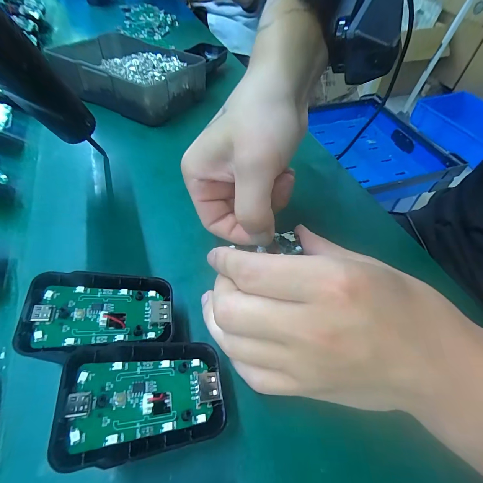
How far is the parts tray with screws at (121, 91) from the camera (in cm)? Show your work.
Edges: (43, 52), (202, 98)
Physical size ≈ 21.3 cm
Apparent size = √((202 − 43)² + (98 − 52)²) = 166 px
Focal length ≈ 270 px
Depth = focal length × physical size / apparent size = 270 × 21.3 / 166 = 34.6 cm
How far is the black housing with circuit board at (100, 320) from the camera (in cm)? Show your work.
Edges: (18, 320), (172, 316)
Physical size ≈ 8.2 cm
Apparent size = √((172 − 18)² + (320 − 316)²) = 154 px
Depth = focal length × physical size / apparent size = 270 × 8.2 / 154 = 14.4 cm
